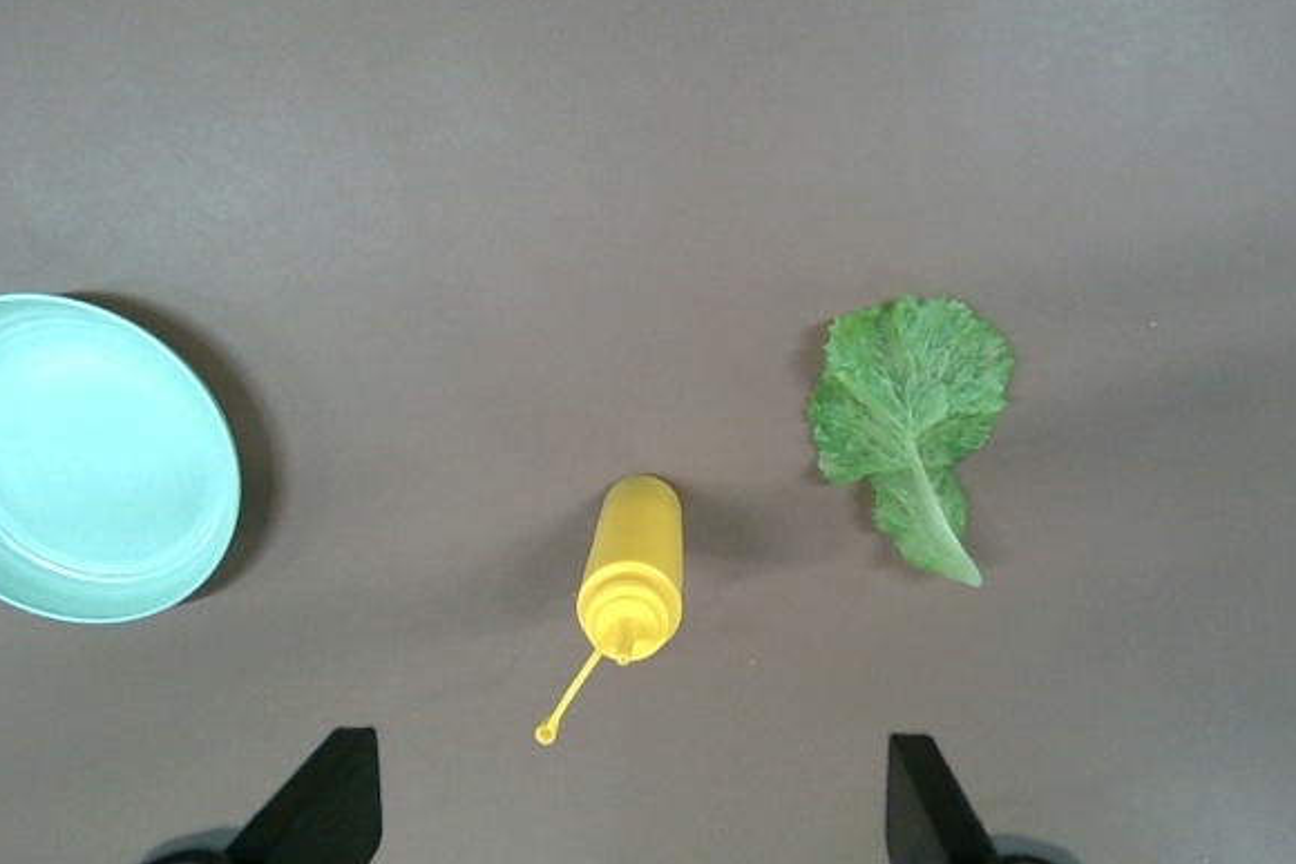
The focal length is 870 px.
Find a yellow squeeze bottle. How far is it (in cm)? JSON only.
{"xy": [631, 597], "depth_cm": 38.2}
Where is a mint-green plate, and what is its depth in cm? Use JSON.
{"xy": [108, 469], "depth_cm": 51.3}
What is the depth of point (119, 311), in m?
0.493
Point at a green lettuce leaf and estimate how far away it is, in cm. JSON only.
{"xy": [908, 396], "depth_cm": 48.5}
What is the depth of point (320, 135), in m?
0.467
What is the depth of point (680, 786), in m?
0.583
